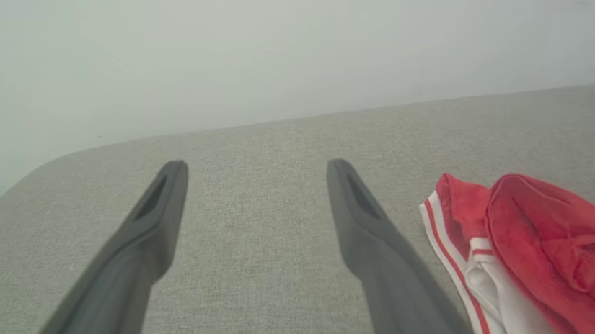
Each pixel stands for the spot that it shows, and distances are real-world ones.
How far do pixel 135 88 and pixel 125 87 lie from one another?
2.1 centimetres

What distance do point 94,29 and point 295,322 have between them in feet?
2.011

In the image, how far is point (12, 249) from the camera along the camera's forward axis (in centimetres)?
31.5

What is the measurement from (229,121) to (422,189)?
1.514 ft

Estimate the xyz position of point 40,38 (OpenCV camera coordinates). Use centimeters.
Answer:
(-47.0, -23.5, 58.3)

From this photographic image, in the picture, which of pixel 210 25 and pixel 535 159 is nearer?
pixel 535 159

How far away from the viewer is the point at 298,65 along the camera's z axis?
2.088 ft

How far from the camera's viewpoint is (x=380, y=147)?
38.2cm

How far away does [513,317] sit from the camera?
193 mm

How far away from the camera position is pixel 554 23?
2.051ft

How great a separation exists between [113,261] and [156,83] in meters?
0.642

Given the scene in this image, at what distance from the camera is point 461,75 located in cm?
66.8

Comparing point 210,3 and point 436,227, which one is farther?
point 210,3

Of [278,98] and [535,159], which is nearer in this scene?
[535,159]

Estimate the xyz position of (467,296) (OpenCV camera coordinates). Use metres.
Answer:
(0.103, 0.079, 0.223)

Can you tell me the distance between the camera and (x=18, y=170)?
72.9 centimetres

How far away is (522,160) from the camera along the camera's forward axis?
333mm

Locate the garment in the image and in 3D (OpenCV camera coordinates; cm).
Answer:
[590, 279], at (14.1, 5.4, 17.6)
